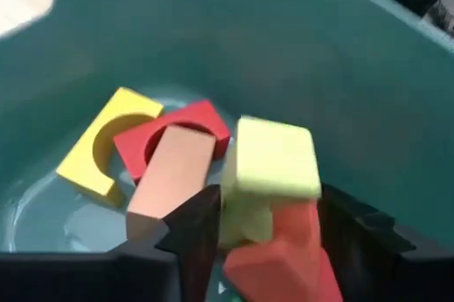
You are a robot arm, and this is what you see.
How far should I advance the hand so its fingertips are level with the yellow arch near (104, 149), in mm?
It's 58 millimeters.
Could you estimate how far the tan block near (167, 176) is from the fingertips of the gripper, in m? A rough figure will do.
About 0.05 meters.
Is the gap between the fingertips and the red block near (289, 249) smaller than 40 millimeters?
Yes
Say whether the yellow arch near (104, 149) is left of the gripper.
Yes
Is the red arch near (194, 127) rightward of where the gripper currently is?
No
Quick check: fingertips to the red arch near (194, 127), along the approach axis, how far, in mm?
Roughly 63 millimeters ahead of the tips.
